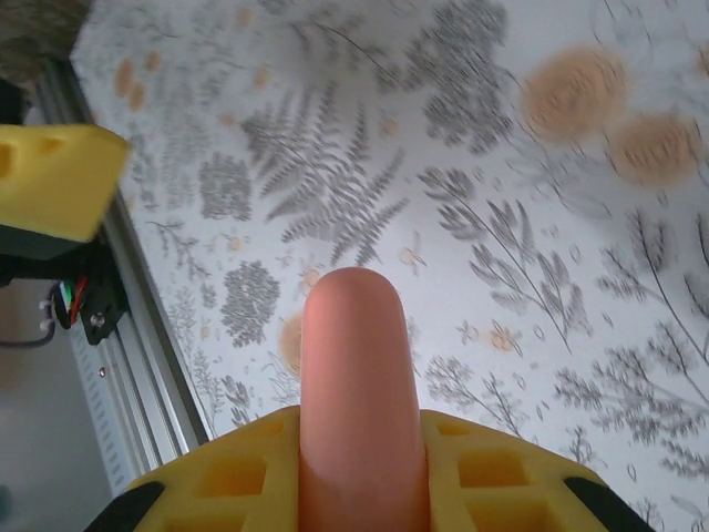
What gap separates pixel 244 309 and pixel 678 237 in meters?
0.25

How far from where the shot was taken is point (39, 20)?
0.54 metres

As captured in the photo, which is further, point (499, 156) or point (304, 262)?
point (304, 262)

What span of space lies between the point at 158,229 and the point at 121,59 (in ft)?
0.69

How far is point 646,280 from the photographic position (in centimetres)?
16.6

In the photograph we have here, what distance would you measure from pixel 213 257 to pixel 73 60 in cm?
39.1

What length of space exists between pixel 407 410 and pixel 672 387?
0.14 m

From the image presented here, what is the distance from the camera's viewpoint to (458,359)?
20.9 cm

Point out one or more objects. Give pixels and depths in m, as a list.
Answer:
- pink case (357, 377): 0.072 m

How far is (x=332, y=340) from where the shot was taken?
77 millimetres

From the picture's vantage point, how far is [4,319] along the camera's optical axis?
601mm

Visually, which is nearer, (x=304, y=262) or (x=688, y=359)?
(x=688, y=359)

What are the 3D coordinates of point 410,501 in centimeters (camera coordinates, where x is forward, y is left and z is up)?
(6.4, -0.8, -3.5)

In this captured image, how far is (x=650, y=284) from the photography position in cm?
16.5

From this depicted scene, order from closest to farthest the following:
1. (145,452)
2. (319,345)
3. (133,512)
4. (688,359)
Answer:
(133,512) → (319,345) → (688,359) → (145,452)

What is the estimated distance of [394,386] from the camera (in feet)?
0.24

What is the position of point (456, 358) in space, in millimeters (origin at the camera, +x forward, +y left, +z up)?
(210, -48, -45)

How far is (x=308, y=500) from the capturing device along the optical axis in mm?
65
